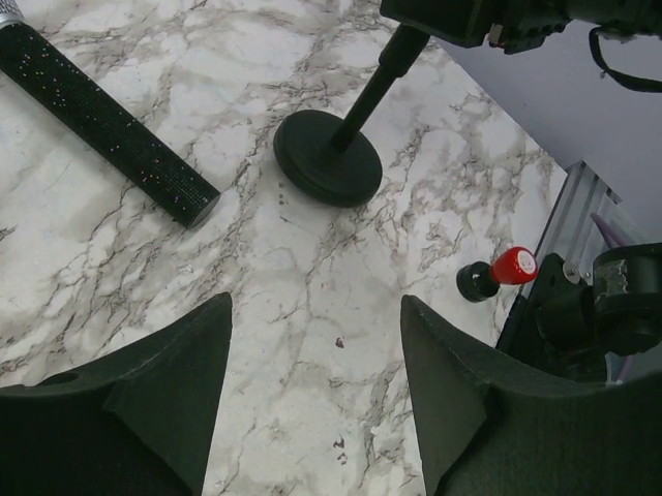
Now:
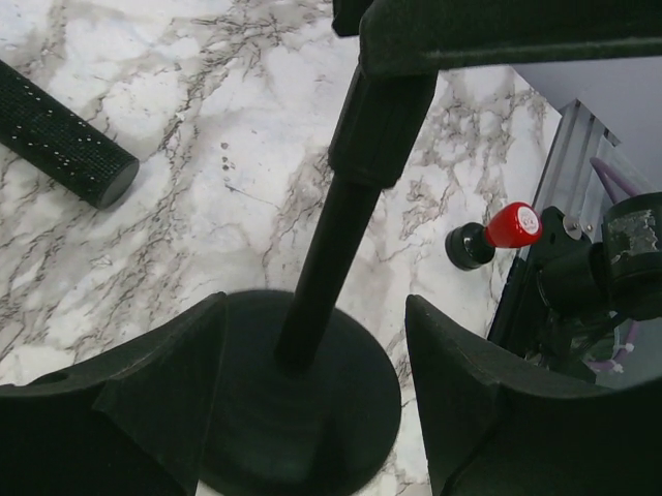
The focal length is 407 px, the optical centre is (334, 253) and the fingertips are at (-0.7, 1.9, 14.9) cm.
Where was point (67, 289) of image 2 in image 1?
[160, 288]
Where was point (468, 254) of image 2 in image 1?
[475, 288]
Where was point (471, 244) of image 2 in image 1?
[478, 280]
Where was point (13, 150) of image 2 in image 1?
[131, 179]
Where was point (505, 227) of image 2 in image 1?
[506, 267]
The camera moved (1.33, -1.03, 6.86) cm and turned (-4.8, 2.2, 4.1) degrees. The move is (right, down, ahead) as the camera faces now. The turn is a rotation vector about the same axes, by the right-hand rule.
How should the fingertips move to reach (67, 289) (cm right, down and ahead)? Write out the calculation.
Same point in image 1: (160, 288)
Lens distortion: small
Corrected for the turn = (160, 288) rotated by (4.8, -2.2, -4.1) degrees = (144, 267)
Disparity in x = 144 - 67 = 77 px
Pixels from centre = 144 - 334 = -190 px
Depth = (focal length · move right - pixels from centre · move ahead) / disparity = (407 · 1.33 - (-190) · 6.86) / 77 = (541.31 - (-1303.4)) / 77 = 1844.71 / 77 = 24.0 cm
Right of the camera ≈ -16.0 cm
Down from the camera ≈ 2.2 cm
From the fingertips = (right, down, depth) - fingertips = (-16.0, 2.2, 24.0) - (-0.7, 1.9, 14.9) = (-15.3, 0.3, 9.1) cm
Between the fingers? no
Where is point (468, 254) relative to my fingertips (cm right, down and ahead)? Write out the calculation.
Same point in image 1: (475, 288)
Lens distortion: small, but the parallax is too slight for a reliable depth
Estimated depth ≈ 35.6 cm
Right of the camera = (x - centre x) · depth / focal length = (468 - 334) · 35.6 / 407 = 11.7 cm
Down from the camera = (y - centre y) · depth / focal length = (254 - 253) · 35.6 / 407 = 0.1 cm
From the fingertips = (right, down, depth) - fingertips = (11.7, 0.1, 35.6) - (-0.7, 1.9, 14.9) = (12.4, -1.8, 20.7) cm
Between the fingers? no
